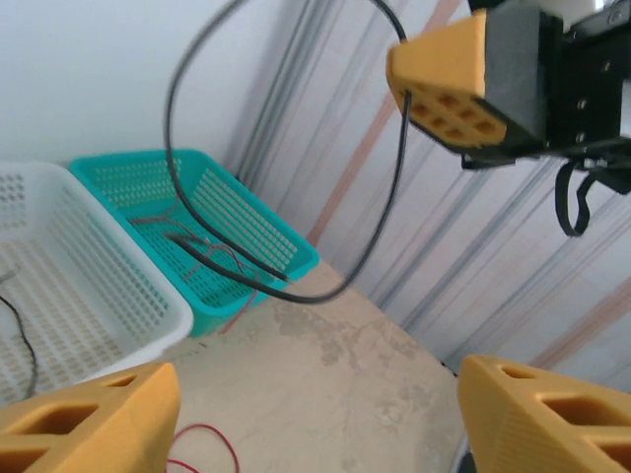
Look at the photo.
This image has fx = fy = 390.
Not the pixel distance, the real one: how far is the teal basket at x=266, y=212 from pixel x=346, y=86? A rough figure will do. 33 cm
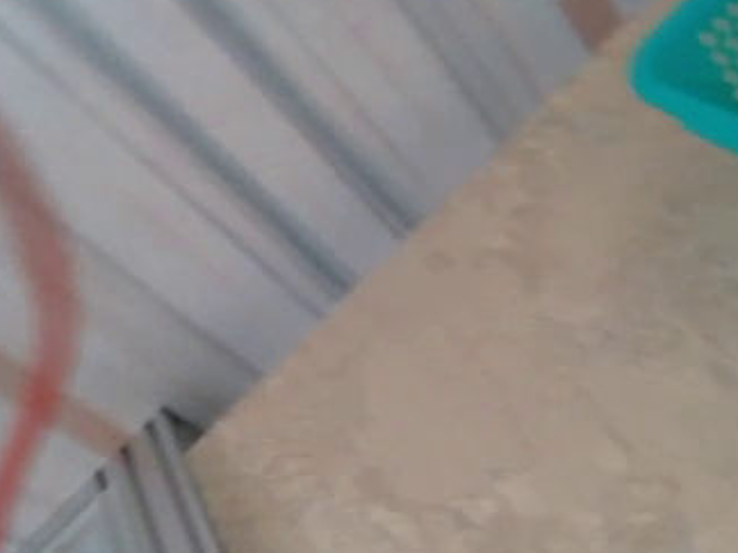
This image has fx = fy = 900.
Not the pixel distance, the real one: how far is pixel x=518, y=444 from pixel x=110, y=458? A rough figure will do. 38 cm
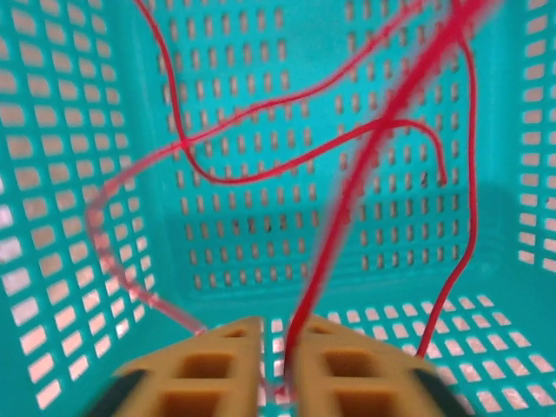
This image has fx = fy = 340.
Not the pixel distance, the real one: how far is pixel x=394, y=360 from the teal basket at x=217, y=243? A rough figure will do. 14 cm
